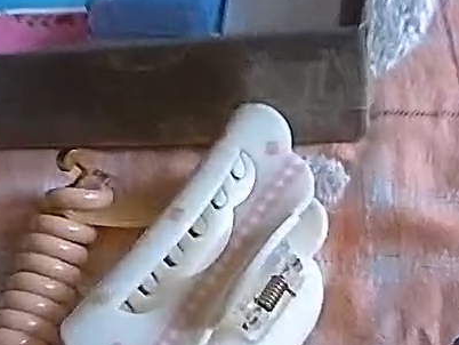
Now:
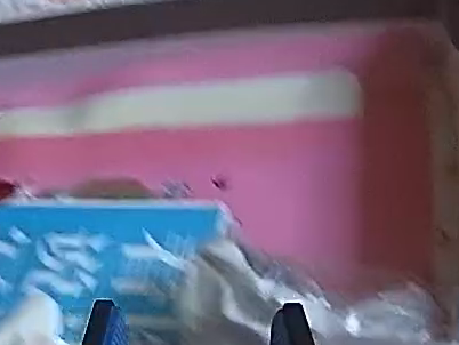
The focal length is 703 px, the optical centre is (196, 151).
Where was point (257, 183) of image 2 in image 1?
out of view
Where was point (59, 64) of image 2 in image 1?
out of view
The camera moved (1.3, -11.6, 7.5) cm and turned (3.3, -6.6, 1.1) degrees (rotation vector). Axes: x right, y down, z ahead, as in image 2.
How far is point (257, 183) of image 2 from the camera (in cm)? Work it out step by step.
Same point in image 1: out of view, so can't triangulate
Depth: about 23.8 cm
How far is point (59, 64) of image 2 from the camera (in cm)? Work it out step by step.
Same point in image 1: out of view, so can't triangulate
Depth: about 30.1 cm
